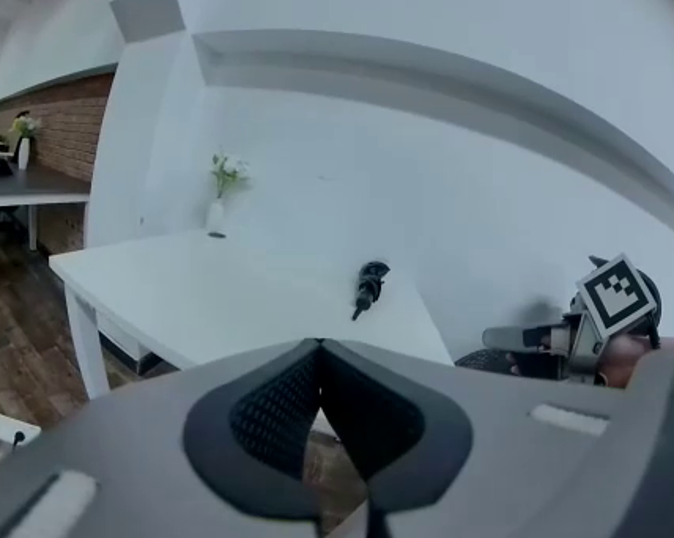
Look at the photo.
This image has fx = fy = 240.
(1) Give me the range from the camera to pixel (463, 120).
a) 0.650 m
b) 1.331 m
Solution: a)
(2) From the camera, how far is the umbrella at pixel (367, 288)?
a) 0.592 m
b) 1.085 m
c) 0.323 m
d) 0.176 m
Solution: a)
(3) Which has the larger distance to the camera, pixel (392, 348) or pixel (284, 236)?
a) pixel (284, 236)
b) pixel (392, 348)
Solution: a)
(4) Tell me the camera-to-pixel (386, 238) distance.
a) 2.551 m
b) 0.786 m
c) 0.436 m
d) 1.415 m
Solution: b)
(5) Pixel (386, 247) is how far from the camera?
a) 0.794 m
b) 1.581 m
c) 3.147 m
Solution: a)
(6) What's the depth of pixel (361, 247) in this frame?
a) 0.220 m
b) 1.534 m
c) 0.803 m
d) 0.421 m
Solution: c)
